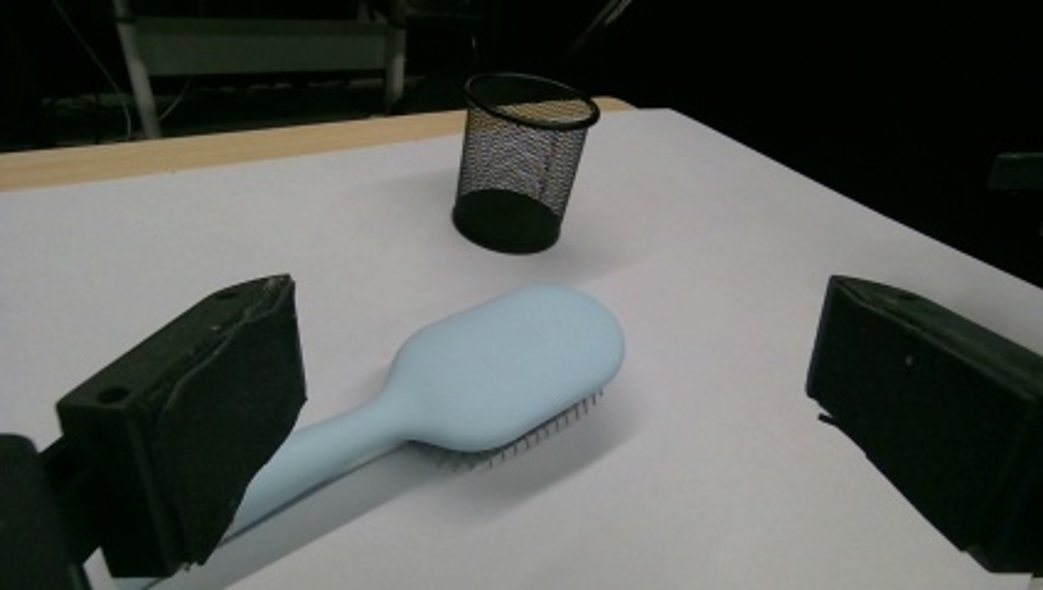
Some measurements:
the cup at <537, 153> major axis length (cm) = 12.6
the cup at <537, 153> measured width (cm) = 7.5
